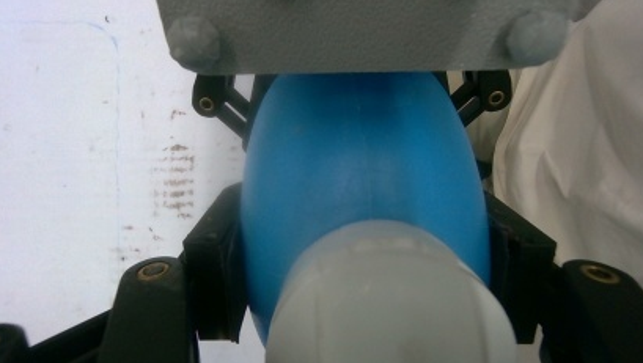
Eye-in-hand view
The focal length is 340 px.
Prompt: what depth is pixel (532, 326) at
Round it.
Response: 3 inches

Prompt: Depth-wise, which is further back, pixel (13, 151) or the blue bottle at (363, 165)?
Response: Pixel (13, 151)

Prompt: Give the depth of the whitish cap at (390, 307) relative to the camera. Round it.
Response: 2 inches

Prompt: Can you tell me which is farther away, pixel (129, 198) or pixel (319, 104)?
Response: Pixel (129, 198)

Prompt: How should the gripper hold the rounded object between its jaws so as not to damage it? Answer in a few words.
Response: Firmly but without squeezing hard

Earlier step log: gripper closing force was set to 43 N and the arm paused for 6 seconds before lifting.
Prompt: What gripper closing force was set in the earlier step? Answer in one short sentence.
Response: The gripper closing force was set to 43 N.

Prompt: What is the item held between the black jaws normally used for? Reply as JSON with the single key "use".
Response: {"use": "holding and dispensing a liquid or similar product"}

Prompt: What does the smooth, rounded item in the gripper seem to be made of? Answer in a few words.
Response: Plastic

